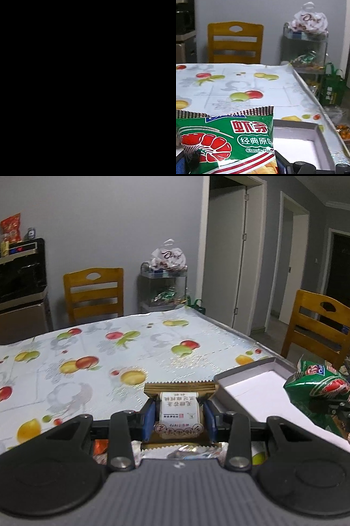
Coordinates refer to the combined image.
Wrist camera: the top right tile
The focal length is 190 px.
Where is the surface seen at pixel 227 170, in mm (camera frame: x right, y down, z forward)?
(-18, 45, 95)

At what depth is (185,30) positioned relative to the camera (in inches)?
54.53

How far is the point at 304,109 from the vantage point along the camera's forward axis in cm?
45.5

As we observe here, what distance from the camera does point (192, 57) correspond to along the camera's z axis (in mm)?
1459

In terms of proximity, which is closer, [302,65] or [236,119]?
[236,119]

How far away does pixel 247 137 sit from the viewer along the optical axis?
119mm

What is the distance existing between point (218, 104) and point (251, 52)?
3.651 ft

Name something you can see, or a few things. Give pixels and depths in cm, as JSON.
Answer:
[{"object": "prawn cracker bag", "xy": [226, 152], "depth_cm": 10.4}]

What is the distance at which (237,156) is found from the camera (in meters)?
0.104

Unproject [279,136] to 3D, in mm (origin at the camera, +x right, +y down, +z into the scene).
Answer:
(31, 90, 345)

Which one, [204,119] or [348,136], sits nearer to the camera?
[204,119]

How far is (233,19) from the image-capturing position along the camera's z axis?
1504 millimetres

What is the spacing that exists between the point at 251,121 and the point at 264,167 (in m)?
0.038

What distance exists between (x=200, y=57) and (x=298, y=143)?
1444 millimetres

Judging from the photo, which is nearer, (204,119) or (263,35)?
(204,119)

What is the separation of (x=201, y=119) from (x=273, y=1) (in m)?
1.530

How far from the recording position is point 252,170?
9.9cm

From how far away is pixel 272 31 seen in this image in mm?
1562
